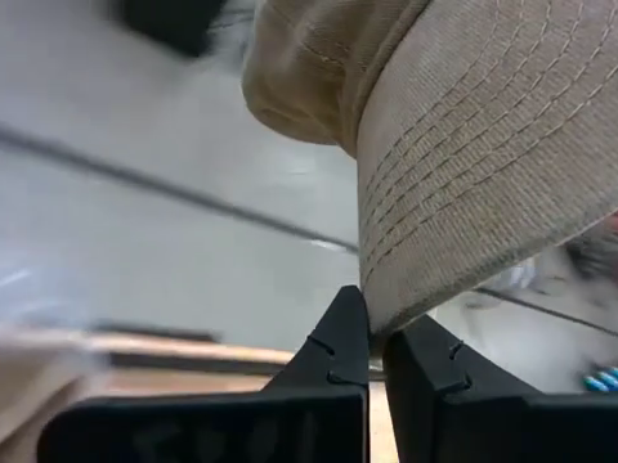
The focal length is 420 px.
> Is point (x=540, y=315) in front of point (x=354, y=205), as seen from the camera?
No
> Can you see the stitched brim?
Yes
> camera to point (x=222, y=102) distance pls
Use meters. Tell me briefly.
Maybe 2.68 m.
